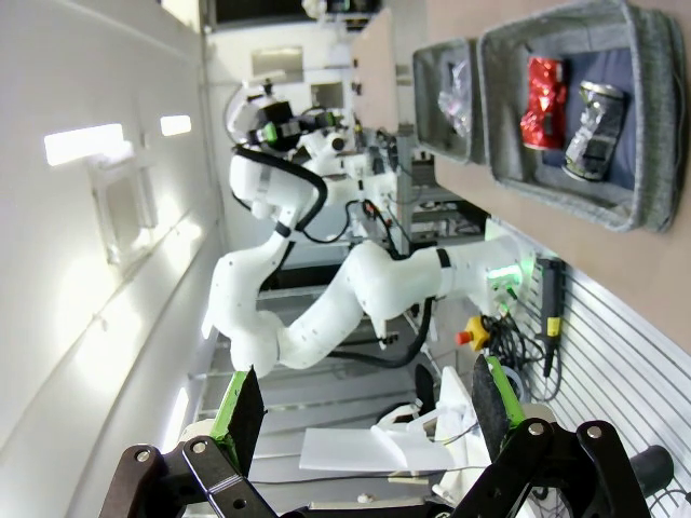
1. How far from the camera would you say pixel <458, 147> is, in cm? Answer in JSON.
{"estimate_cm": 80.2}
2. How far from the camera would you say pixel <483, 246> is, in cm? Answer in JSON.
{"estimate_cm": 90.6}
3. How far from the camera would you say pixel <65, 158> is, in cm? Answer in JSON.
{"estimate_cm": 192.0}
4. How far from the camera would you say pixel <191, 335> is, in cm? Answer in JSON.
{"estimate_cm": 378.7}
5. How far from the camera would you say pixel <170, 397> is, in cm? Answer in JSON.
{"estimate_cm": 300.3}
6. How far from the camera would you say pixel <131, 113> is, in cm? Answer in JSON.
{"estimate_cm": 285.2}
